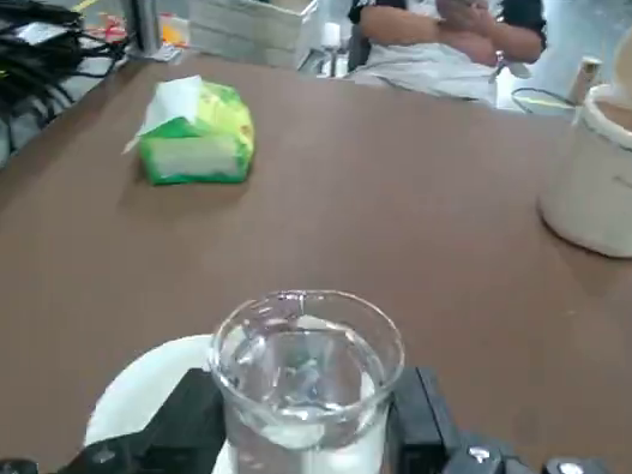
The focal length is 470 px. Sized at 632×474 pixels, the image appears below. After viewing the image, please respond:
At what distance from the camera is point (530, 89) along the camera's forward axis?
255.6 cm

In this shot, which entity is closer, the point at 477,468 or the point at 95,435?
the point at 477,468

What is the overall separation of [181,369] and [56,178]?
288mm

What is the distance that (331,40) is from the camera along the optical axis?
1247 millimetres

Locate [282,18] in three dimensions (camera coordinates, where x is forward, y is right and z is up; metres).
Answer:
(1.535, -0.110, 0.722)

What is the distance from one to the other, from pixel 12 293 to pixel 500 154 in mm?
564

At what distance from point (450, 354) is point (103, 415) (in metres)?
0.25

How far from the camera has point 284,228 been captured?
1.493 ft

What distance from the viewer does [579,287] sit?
43.7 centimetres

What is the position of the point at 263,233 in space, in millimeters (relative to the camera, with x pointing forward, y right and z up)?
(447, -50, 4)

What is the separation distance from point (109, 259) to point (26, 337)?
0.289 ft

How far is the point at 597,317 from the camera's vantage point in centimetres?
41.0

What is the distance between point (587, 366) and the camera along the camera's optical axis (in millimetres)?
367

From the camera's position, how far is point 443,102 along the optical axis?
2.342 ft

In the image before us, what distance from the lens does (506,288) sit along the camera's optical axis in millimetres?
425

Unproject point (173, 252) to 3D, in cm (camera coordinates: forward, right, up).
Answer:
(41.6, -12.6, -1.4)

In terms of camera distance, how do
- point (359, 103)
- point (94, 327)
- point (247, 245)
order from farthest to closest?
1. point (359, 103)
2. point (247, 245)
3. point (94, 327)

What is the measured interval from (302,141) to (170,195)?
0.605ft

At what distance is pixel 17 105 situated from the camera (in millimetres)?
547

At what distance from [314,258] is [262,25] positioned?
1365 mm

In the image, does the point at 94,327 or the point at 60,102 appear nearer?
the point at 94,327

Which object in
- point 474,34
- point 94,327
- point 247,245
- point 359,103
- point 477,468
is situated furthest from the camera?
point 474,34

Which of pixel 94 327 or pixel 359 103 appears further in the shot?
pixel 359 103
